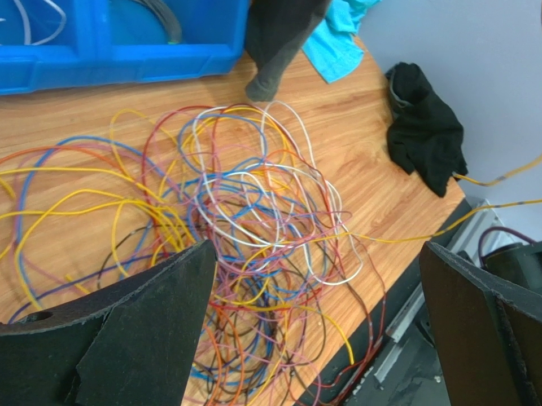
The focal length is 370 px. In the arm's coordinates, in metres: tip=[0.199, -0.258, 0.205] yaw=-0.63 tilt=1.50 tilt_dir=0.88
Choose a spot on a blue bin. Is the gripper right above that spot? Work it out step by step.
Blue bin: at (111, 48)
Spot straight below the gripper: (167, 346)
Gap right in the image ≈ -0.114 m
Gap up in the image ≈ 0.197 m
Image right, in the arm's axes = (cos(yaw), sin(yaw)) = (cos(-0.63), sin(-0.63)) = (0.808, -0.589)
Image up, in the arm's axes = (-sin(yaw), cos(yaw)) = (0.589, 0.808)
Move = gap right · image right + gap up · image up = -0.114 · (0.808, -0.589) + 0.197 · (0.589, 0.808) = (0.024, 0.226) m
Goal = tip + move = (0.199, -0.258) + (0.024, 0.226) = (0.223, -0.032) m
Distance to move = √(0.024² + 0.226²) = 0.227 m
Lined up (within 0.02 m)? 0.227 ≥ 0.02, so no
